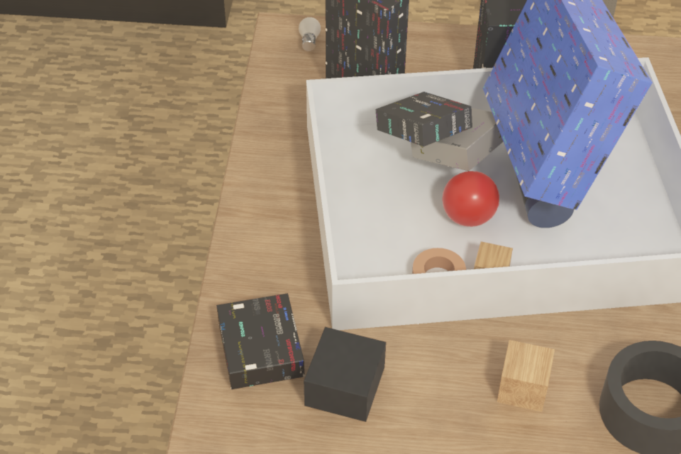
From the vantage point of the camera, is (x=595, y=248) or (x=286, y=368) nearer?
(x=286, y=368)

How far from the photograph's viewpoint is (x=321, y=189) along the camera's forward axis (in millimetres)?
1281

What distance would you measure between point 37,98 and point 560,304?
1898 millimetres

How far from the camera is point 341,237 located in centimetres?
133.2

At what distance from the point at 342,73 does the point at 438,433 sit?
48.5 centimetres

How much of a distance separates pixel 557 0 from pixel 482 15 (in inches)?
7.25

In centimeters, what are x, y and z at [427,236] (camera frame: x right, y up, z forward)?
(9.5, -1.0, 133.4)

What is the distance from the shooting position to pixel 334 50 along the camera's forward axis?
1442mm

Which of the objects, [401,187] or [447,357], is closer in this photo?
[447,357]

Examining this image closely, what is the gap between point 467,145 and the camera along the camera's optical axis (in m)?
1.311

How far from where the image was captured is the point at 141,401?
2314 mm

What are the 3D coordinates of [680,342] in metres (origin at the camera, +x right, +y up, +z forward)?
(0.347, -0.118, 1.245)

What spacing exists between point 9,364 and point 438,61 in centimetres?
123.0

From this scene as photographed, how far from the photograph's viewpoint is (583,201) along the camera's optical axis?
1.369 m

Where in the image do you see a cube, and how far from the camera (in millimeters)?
[526, 375], 1164 millimeters

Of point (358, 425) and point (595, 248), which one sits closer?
point (358, 425)

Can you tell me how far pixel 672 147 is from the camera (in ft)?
4.427

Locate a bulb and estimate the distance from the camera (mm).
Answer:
(309, 32), 1530 mm

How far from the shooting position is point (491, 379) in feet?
3.982
